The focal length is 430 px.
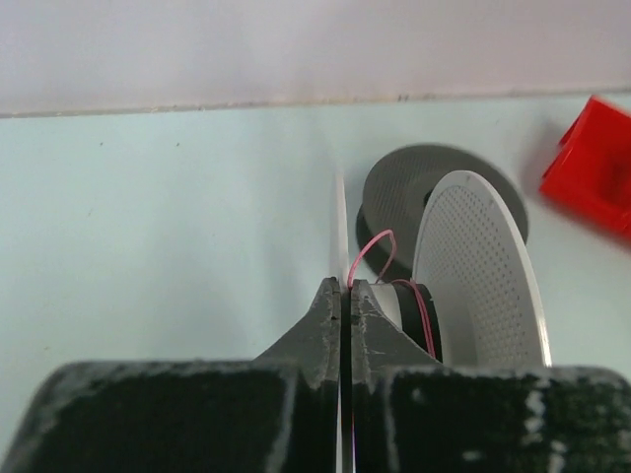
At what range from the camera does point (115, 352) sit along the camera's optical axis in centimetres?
44.6

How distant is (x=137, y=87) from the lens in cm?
62.4

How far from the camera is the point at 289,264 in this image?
51.0cm

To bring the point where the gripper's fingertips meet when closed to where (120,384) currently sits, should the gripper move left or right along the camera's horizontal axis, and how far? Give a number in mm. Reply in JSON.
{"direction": "left", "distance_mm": 28}

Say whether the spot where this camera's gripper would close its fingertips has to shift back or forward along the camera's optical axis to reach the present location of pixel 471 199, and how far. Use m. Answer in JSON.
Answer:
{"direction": "forward", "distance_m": 0.032}

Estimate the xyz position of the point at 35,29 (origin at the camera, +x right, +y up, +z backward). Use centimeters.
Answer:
(-33.5, 25.1, -54.1)

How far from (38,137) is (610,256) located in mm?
784

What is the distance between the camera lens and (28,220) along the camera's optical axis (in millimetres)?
528

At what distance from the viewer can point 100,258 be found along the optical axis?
504 mm

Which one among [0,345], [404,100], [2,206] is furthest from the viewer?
[404,100]

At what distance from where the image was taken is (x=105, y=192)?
55.4 cm

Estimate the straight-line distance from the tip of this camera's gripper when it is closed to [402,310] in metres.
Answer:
0.057

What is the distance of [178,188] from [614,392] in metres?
0.572

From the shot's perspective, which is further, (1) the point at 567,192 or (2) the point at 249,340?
(1) the point at 567,192

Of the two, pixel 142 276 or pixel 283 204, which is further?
pixel 283 204

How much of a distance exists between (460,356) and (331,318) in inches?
3.75

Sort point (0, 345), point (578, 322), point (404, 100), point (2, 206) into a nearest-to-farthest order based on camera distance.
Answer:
point (0, 345) < point (578, 322) < point (2, 206) < point (404, 100)

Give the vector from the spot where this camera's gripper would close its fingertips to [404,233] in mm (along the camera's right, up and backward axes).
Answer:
(87, 23, -313)

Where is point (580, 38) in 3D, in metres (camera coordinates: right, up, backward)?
(0.440, 0.329, -0.661)

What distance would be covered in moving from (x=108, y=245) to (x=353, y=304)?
468mm

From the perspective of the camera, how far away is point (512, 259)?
0.500ft

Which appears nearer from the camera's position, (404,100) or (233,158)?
(233,158)

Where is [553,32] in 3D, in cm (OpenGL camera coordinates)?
(38.3, 32.9, -64.4)

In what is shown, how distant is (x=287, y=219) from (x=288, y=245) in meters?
0.039

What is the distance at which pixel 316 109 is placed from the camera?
0.660 m

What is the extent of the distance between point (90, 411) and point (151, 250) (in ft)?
1.666

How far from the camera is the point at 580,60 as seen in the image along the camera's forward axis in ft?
2.298
